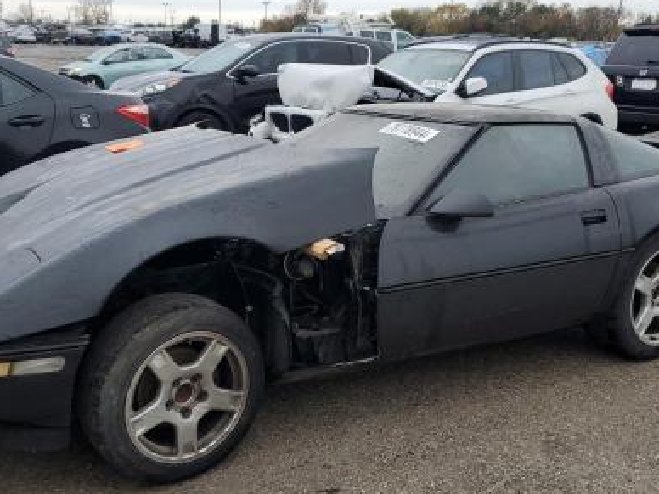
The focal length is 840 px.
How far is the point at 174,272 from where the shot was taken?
10.8ft

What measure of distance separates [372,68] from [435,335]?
3361 millimetres

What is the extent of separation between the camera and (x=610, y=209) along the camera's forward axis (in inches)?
165

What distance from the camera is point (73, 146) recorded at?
20.6ft

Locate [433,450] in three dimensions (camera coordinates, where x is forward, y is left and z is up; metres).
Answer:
(3.44, -0.43, -0.84)

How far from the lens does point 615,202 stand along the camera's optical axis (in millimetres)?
4236

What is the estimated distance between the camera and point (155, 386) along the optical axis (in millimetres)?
3028

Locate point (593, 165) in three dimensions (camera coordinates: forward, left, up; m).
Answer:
(4.30, -1.33, 0.41)

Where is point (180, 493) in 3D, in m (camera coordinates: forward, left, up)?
(3.03, 0.55, -0.91)

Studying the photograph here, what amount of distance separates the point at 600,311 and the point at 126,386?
8.17 feet

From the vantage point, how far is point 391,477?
126 inches

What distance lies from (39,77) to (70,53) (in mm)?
42224

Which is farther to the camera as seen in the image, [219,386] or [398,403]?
[398,403]

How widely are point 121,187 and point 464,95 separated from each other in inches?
216

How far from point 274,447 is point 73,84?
422 cm

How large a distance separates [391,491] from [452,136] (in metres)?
1.69

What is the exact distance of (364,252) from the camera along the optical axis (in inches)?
136

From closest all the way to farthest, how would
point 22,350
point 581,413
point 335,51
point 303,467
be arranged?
point 22,350 → point 303,467 → point 581,413 → point 335,51

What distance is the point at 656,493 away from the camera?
3.17m

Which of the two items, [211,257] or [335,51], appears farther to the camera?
[335,51]

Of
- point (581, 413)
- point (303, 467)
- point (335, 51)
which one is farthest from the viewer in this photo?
point (335, 51)

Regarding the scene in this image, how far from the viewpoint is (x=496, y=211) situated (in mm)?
3851

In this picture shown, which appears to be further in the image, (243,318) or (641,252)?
(641,252)
